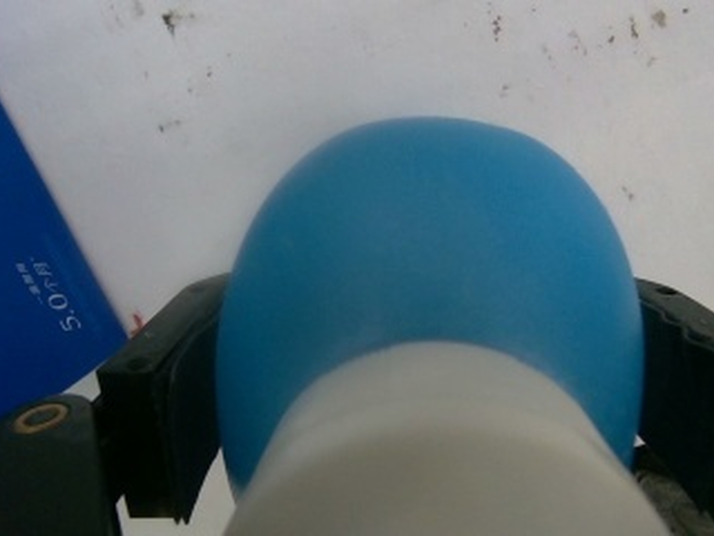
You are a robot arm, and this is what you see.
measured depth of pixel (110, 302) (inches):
9.2
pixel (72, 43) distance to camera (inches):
8.1
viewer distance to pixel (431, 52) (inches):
7.7
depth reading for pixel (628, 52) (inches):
7.5
